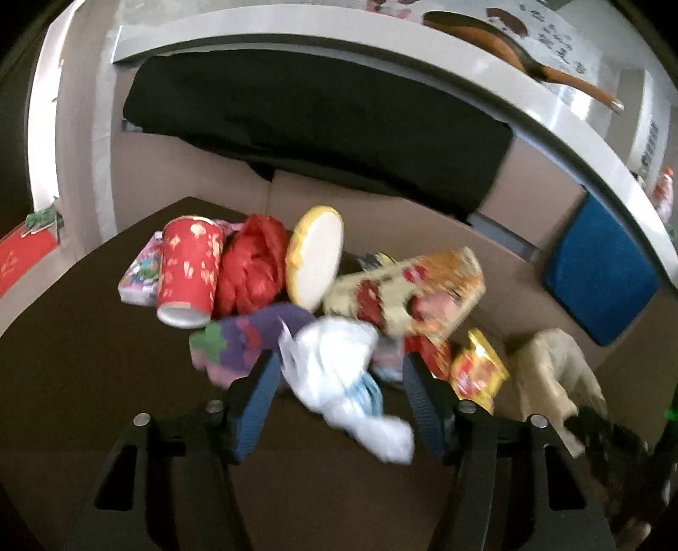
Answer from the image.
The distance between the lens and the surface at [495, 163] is 26.5 centimeters.
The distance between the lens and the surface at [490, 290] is 37.9 centimeters.
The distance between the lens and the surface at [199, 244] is 20.1 centimeters.
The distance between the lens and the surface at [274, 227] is 23.3 centimeters.
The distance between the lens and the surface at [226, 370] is 16.6 centimeters.
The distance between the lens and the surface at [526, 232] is 31.1 centimeters.
